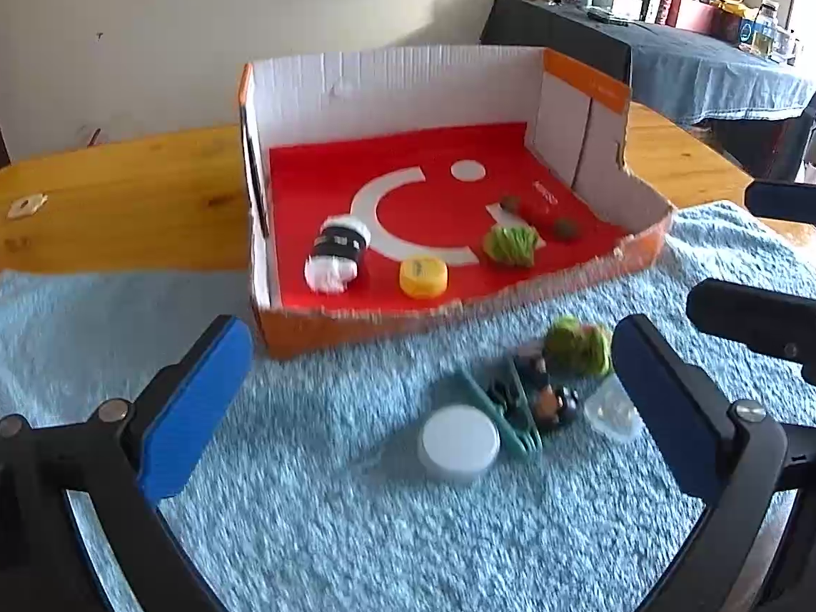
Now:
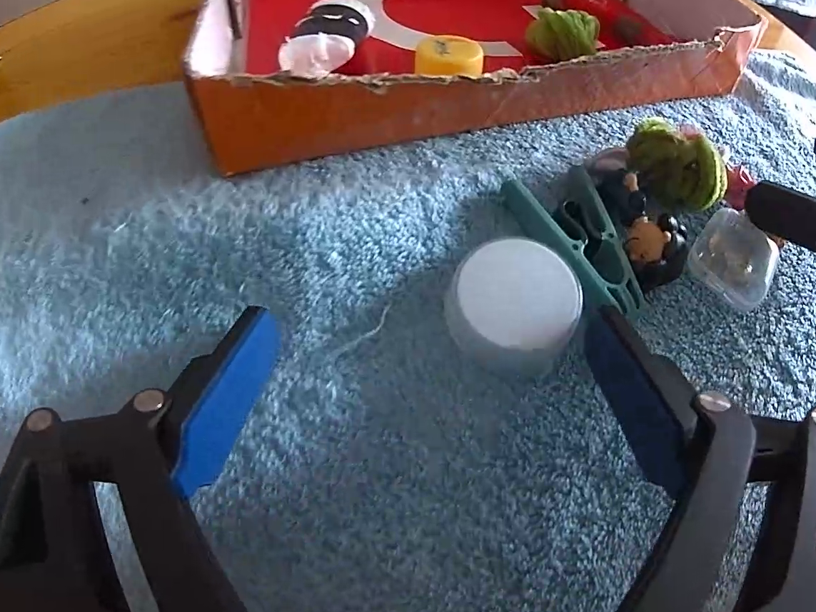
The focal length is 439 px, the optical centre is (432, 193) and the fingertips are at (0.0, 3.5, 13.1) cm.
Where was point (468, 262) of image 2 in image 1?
[430, 422]
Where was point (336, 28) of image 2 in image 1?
[344, 251]
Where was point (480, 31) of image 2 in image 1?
[449, 237]
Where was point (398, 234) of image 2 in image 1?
[389, 404]
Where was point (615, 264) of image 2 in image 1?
[523, 421]
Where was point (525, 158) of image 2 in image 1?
[473, 348]
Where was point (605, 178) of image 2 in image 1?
[526, 362]
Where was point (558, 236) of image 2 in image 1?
[487, 405]
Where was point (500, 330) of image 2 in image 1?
[448, 461]
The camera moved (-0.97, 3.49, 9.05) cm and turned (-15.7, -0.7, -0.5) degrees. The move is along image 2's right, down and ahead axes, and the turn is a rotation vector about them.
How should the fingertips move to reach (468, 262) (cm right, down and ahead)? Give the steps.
In image 1: (430, 422)
Lens distortion: large, but it mostly cancels out here
Corrected for the turn = (430, 422) rotated by (15.7, 0.7, 0.5) degrees = (434, 285)
Disparity in x = 434 - 468 = -34 px
Pixels from centre = 434 - 432 = 2 px
Depth = (focal length × move right - pixels from centre × move ahead) / disparity = (439 × (-0.97) - 2 × 9.05) / (-34) = (-425.83 - 18.1) / (-34) = -443.93 / (-34) = 13.1 cm
Right of the camera = (x - centre x) × depth / focal length = (468 - 432) × 13.1 / 439 = 1.1 cm
Down from the camera = (y - centre y) × depth / focal length = (262 - 193) × 13.1 / 439 = 2.1 cm
From the fingertips = (right, down, depth) - fingertips = (1.1, 2.1, 13.1) - (0.0, 3.5, 13.1) = (1.1, -1.4, 0.0) cm
Between the fingers? maybe
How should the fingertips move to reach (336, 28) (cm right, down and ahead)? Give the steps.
In image 1: (344, 251)
Lens distortion: too large to triangulate
Depth ≈ 18.1 cm
Right of the camera ≈ -4.2 cm
Down from the camera ≈ -7.3 cm
From the fingertips = (right, down, depth) - fingertips = (-4.2, -7.3, 18.1) - (0.0, 3.5, 13.1) = (-4.2, -10.8, 5.0) cm
Between the fingers? no
